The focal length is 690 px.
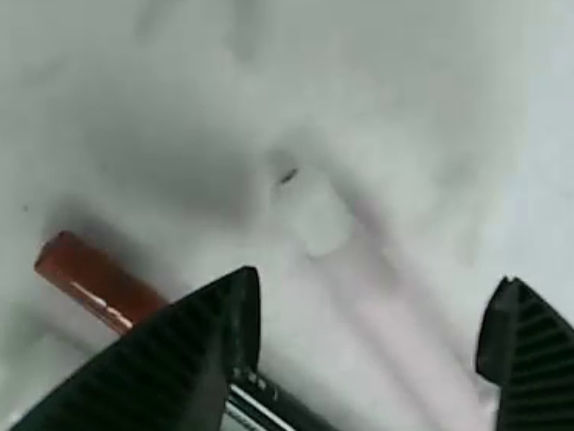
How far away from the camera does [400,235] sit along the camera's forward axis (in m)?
0.15

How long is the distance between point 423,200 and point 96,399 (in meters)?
0.08

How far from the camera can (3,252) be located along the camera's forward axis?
0.13m

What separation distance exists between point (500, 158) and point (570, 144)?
0.053 ft

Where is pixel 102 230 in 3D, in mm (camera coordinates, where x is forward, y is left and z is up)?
(132, 35, -3)

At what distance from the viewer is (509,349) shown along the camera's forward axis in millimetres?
106

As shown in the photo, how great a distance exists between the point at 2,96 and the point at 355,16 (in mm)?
64

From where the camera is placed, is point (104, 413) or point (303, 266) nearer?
point (104, 413)

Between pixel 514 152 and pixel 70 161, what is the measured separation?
0.293 feet

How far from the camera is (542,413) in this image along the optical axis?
0.304ft

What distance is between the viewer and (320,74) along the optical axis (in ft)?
0.42

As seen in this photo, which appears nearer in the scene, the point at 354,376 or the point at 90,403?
the point at 90,403

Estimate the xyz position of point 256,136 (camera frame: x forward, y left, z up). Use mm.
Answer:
(131, 6, 15)

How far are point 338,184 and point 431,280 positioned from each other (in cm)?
3.3

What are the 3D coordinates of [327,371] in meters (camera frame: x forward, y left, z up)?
(0.156, -0.009, -0.034)

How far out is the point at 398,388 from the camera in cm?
16.3

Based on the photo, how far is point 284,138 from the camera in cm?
13.3

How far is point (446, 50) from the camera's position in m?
0.13

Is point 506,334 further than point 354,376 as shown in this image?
No

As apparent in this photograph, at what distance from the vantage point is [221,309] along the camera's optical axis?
4.59 inches
